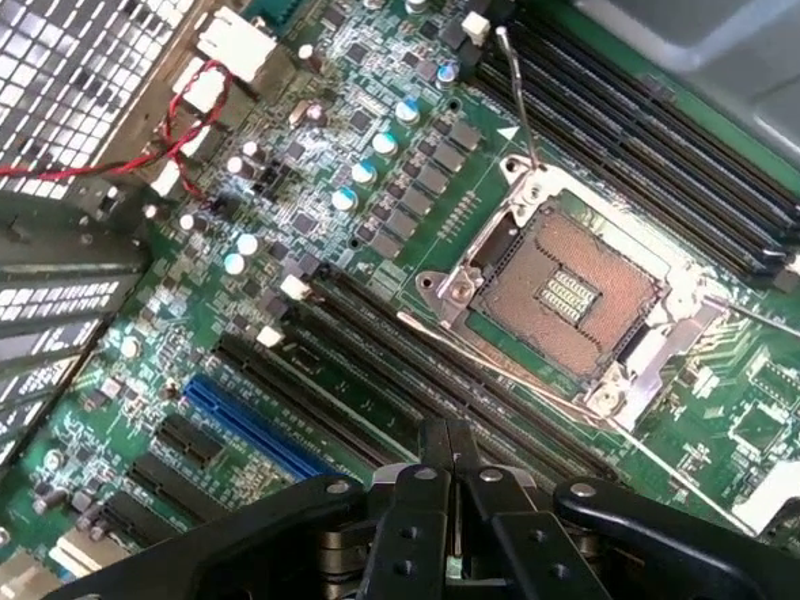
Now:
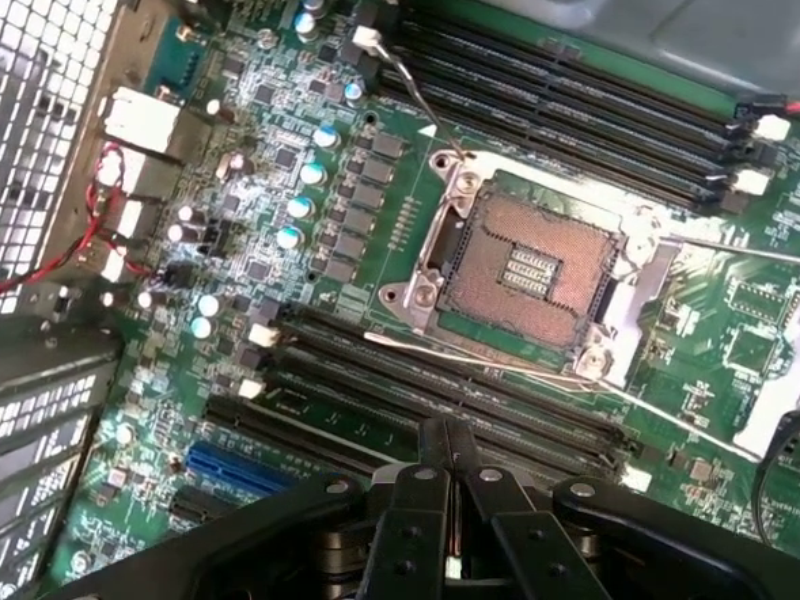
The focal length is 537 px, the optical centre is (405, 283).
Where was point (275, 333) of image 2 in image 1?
[306, 288]
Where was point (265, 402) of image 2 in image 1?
[282, 353]
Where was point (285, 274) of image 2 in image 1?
[329, 234]
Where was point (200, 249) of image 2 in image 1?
[254, 187]
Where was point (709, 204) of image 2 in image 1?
[759, 277]
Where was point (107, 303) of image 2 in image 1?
[149, 215]
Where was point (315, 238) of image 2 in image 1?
[369, 207]
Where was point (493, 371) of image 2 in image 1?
[506, 382]
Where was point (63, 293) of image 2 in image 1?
[111, 194]
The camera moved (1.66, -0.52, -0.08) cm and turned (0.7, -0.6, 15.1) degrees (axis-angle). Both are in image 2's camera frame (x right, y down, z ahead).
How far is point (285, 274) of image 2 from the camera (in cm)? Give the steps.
In image 1: (329, 234)
Lens distortion: small
Without the rotation = (329, 234) rotated by (-0.7, 0.6, -15.1) degrees = (325, 261)
Disparity in x = 325 - 285 = 40 px
Pixels from centre = 325 - 405 = -80 px
Depth = (focal length * move right - pixels from centre * move ahead) / disparity = (537 * 1.66 - (-80) * (-0.08)) / 40 = (891.42 - 6.4) / 40 = 885.02 / 40 = 22.1 cm
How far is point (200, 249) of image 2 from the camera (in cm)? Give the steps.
In image 1: (254, 187)
Lens distortion: small
Without the rotation = (254, 187) rotated by (-0.7, 0.6, -15.1) degrees = (241, 236)
Disparity in x = 241 - 200 = 41 px
Pixels from centre = 241 - 405 = -164 px
Depth = (focal length * move right - pixels from centre * move ahead) / disparity = (537 * 1.66 - (-164) * (-0.08)) / 41 = (891.42 - 13.12) / 41 = 878.3 / 41 = 21.4 cm
